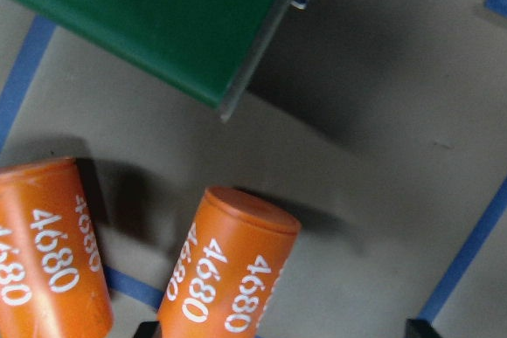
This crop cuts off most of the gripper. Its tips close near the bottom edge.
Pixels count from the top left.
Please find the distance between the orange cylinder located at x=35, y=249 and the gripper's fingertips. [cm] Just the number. 10.2
